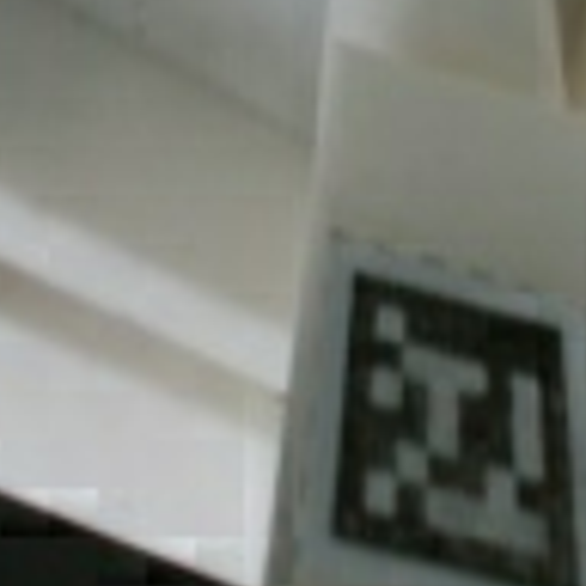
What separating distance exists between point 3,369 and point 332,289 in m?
0.07

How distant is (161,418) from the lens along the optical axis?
0.14m

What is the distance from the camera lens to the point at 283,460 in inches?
3.15

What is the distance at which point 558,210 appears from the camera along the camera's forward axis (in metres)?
0.10

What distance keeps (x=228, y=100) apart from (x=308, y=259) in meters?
0.06

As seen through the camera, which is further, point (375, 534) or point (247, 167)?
point (247, 167)

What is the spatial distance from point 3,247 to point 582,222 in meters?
0.07

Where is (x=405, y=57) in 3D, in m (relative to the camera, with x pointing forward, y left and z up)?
(0.109, -0.013, 0.015)

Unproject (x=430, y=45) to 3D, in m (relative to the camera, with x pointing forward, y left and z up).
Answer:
(0.109, -0.016, 0.016)

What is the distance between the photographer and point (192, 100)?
0.14 metres

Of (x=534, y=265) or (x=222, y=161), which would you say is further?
(x=222, y=161)

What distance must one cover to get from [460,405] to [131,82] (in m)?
0.07

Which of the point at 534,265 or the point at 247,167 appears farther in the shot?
the point at 247,167

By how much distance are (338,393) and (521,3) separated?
48 millimetres

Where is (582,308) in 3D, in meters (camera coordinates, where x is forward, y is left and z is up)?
(0.090, -0.028, -0.001)

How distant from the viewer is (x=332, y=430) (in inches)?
3.15

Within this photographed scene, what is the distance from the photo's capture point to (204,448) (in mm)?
140

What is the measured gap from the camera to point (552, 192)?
0.320ft

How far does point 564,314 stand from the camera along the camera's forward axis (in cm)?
9.0

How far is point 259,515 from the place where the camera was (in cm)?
14.5
